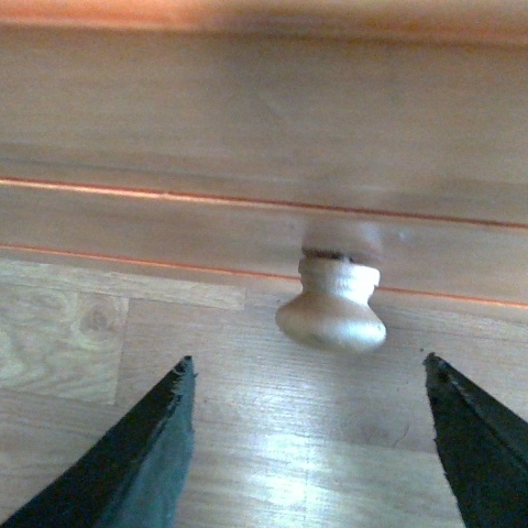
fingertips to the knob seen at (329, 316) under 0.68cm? No
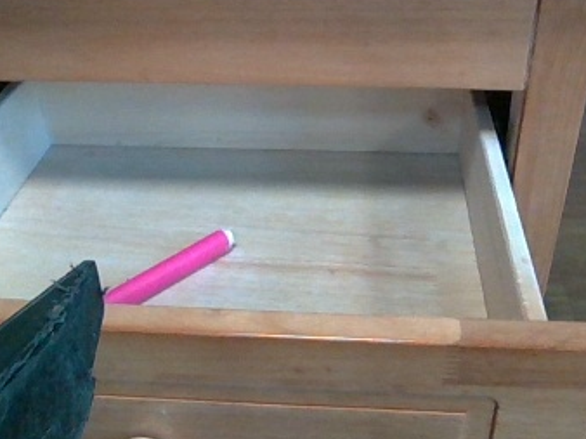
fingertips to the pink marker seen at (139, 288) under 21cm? No
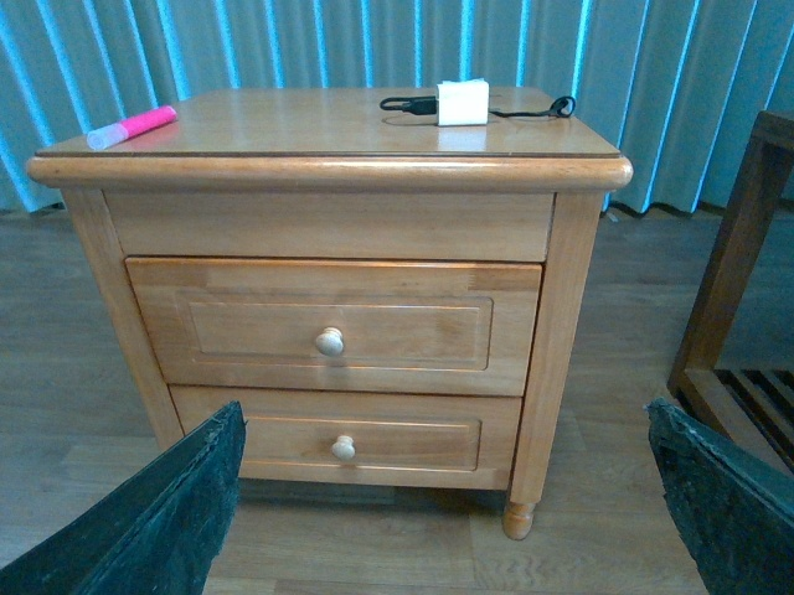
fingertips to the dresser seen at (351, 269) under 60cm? Yes
